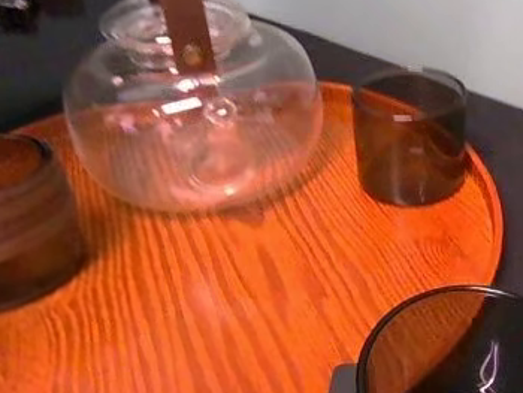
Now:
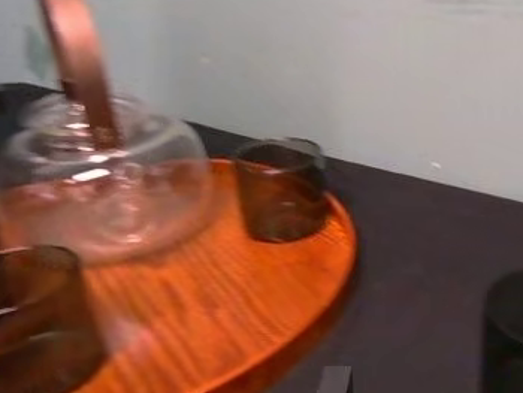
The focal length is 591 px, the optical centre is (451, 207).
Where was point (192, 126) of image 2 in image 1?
[301, 41]
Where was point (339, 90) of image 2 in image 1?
[483, 4]
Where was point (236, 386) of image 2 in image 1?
out of view
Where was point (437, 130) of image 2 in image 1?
out of view
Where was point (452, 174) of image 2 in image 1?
out of view
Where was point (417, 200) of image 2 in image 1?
out of view
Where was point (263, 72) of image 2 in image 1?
out of view
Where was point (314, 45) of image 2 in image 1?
out of view
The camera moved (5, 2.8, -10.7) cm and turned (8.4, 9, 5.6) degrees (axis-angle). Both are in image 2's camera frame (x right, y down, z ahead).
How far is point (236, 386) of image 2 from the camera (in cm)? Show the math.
In image 1: out of view, so can't triangulate
Depth ≈ 29.3 cm
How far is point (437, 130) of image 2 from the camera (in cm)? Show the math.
In image 1: out of view, so can't triangulate
Depth ≈ 53.9 cm
